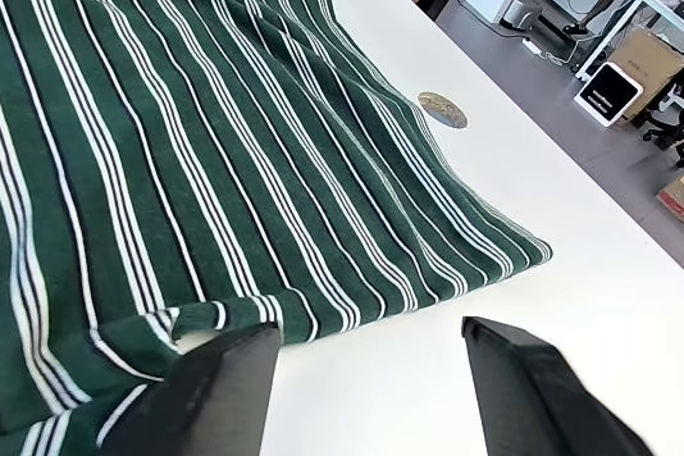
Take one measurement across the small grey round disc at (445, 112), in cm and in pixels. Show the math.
Real size: about 5.5 cm
Endpoints: (419, 94), (466, 126)
Size in the image = sqrt((466 - 419)^2 + (126 - 94)^2) = 57 px
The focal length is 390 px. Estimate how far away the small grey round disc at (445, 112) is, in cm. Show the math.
Depth = focal length * real size / size in the image = 390 * 5.5 / 57 = 37.6 cm
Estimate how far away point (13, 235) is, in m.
0.139
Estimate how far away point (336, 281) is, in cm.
19.3
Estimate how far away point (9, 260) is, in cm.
13.3
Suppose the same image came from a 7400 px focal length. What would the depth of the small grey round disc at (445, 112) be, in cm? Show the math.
Depth = focal length * real size / size in the image = 7400 * 5.5 / 57 = 714.0 cm
